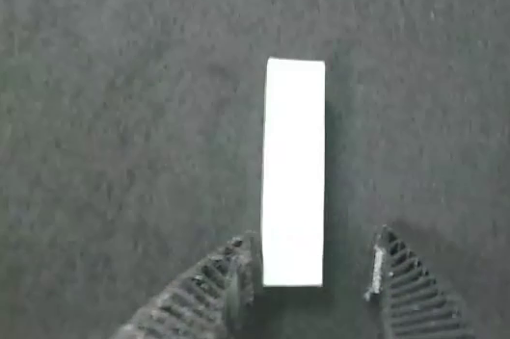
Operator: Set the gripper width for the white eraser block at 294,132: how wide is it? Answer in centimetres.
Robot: roughly 1.7 centimetres
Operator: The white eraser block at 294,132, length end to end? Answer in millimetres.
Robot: roughly 63 millimetres
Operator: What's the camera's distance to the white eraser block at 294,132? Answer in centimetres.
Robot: roughly 12.3 centimetres
